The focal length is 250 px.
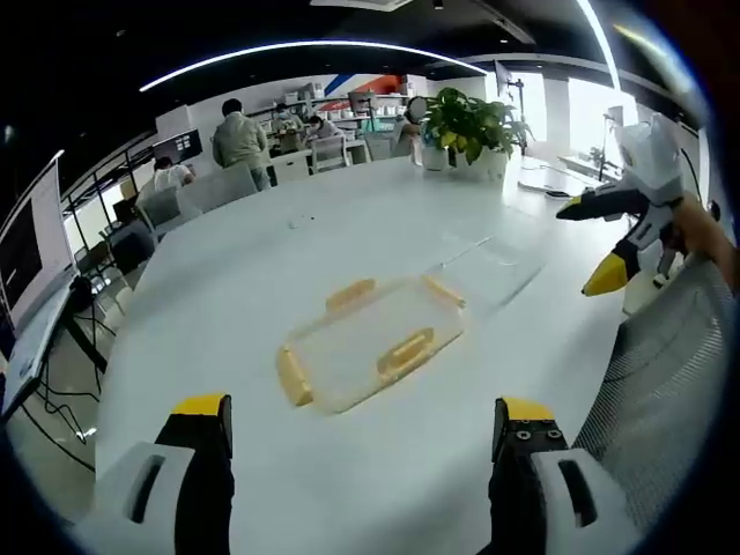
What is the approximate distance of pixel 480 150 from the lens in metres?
0.620

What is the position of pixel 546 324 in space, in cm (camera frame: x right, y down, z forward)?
(20.0, 4.3, 21.9)

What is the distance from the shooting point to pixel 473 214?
47.3cm

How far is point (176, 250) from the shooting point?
57.4cm

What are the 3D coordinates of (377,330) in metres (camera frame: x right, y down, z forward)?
(0.010, 0.046, 0.253)

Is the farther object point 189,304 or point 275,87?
point 275,87

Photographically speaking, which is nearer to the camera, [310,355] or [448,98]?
[310,355]

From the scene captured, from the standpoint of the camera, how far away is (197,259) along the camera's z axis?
47.6cm

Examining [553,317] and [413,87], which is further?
[413,87]

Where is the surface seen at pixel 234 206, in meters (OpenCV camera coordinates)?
(-0.536, -0.316, 0.839)

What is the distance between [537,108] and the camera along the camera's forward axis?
8.126ft

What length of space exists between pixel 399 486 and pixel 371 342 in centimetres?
14.1

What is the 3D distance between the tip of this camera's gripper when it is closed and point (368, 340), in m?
0.118

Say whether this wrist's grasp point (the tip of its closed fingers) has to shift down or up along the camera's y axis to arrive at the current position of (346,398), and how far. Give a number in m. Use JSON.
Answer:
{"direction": "down", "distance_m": 0.045}

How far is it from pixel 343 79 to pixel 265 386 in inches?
176.36

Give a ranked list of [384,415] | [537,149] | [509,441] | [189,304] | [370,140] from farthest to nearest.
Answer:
1. [537,149]
2. [370,140]
3. [189,304]
4. [384,415]
5. [509,441]

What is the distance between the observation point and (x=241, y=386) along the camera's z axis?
0.679ft

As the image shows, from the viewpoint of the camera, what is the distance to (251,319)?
0.941 feet

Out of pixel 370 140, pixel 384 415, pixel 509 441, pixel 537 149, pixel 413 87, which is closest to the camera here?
pixel 509 441

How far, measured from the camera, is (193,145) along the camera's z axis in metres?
2.185

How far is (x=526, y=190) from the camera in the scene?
62.0 centimetres

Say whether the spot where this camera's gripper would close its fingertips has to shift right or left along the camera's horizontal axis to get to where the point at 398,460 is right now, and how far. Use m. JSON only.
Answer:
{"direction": "right", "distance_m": 0.024}

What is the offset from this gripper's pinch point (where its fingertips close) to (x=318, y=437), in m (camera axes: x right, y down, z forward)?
(-0.037, 0.070, 0.040)

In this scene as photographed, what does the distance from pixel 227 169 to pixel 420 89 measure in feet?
14.792

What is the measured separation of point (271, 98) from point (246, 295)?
3.881 m

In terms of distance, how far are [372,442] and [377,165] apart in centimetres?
112.3

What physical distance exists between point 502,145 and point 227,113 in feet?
8.201
